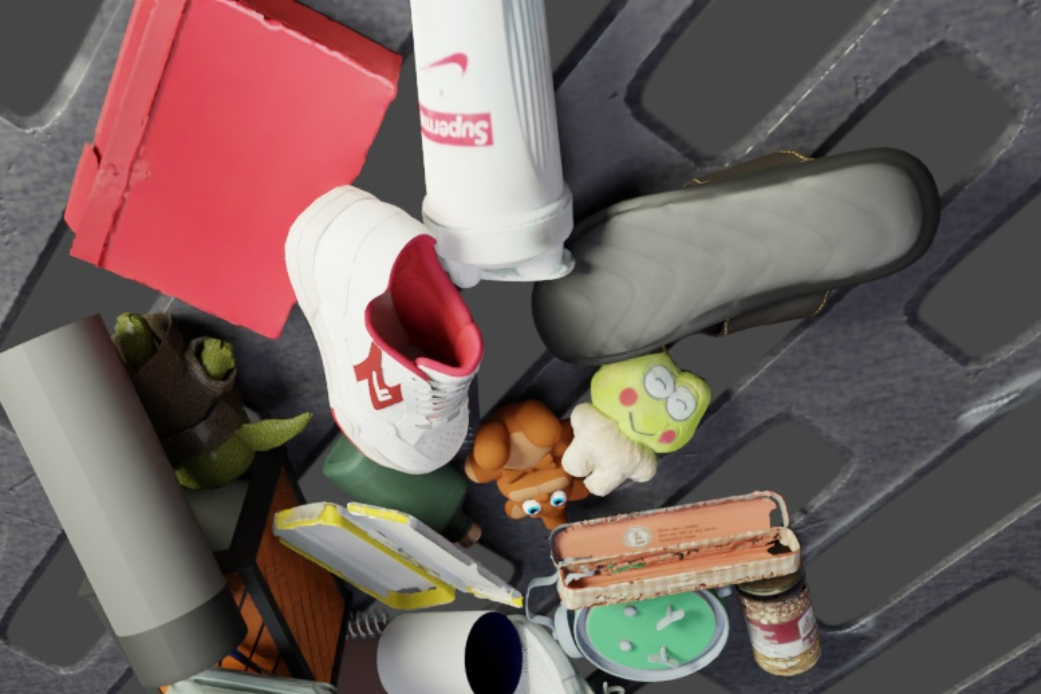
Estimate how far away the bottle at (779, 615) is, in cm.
100.3
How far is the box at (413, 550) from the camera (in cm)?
96.2
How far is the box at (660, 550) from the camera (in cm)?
94.3
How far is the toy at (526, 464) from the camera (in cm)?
93.3
